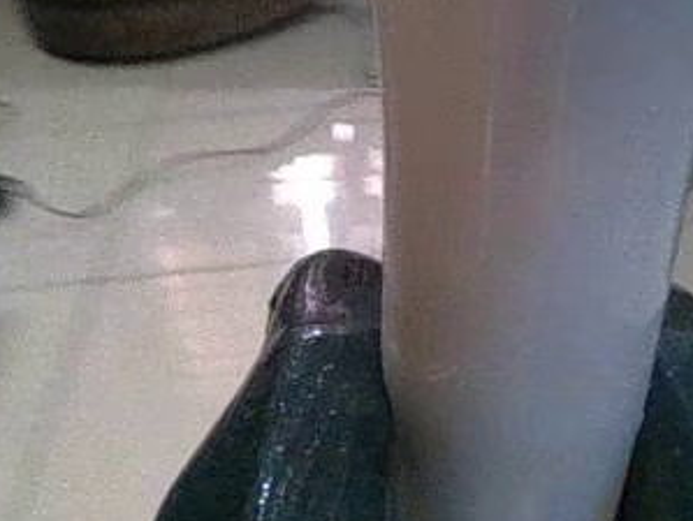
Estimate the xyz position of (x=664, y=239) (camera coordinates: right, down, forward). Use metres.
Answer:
(0.021, -0.001, 0.062)

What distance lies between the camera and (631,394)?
69mm

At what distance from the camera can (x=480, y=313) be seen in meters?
0.06

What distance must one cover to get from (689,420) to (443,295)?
0.02 meters

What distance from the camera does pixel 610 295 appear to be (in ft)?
0.20

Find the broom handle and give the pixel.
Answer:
[552, 123]

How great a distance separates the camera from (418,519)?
0.07 metres

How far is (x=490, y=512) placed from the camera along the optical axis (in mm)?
69

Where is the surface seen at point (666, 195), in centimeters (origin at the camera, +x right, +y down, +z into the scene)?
(2.1, -0.4, 6.0)

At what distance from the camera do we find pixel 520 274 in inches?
2.32

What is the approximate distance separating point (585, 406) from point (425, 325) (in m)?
0.01

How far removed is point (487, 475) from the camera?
6.7 cm

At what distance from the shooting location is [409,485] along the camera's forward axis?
0.07 metres
